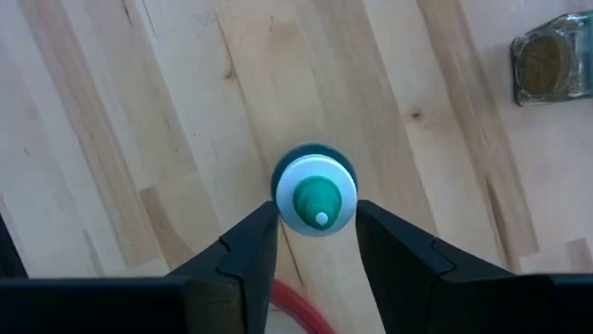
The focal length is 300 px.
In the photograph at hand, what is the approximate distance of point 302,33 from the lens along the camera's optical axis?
0.616ft

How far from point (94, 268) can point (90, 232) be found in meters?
0.03

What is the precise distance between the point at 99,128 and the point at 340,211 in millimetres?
179

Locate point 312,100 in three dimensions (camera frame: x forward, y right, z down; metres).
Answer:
(0.191, 0.012, -0.042)

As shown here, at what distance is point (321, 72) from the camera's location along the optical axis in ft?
0.62

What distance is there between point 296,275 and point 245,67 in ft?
0.46

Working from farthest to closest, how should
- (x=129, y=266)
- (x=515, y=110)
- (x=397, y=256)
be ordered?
(x=129, y=266) → (x=515, y=110) → (x=397, y=256)

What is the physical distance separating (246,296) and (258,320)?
0.02 metres

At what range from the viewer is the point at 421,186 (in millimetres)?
193

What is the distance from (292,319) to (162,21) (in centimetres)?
21.2

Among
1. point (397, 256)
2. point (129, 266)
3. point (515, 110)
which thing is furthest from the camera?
point (129, 266)

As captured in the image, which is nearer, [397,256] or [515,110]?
[397,256]

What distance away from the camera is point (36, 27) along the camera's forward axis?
0.20 meters

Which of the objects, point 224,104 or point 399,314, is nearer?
point 399,314

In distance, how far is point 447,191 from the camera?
0.631ft

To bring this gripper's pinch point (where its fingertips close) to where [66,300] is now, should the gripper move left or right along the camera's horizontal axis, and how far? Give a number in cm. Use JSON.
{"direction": "left", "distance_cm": 3.7}

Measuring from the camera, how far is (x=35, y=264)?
213 millimetres

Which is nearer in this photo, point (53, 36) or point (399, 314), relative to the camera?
point (399, 314)

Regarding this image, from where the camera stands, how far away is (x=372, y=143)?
192 millimetres

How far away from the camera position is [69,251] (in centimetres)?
21.0

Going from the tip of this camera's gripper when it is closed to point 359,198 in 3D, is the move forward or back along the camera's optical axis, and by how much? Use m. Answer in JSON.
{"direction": "forward", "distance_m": 0.086}

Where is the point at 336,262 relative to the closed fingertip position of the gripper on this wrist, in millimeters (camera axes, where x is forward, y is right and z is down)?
(92, 18, 45)

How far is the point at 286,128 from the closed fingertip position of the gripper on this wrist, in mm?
96

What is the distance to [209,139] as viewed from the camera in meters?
0.20

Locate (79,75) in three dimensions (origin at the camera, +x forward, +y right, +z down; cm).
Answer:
(19.7, -14.1, -6.0)

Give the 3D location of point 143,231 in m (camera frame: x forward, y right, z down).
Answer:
(0.206, -0.103, 0.044)

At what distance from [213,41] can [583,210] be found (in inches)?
10.14
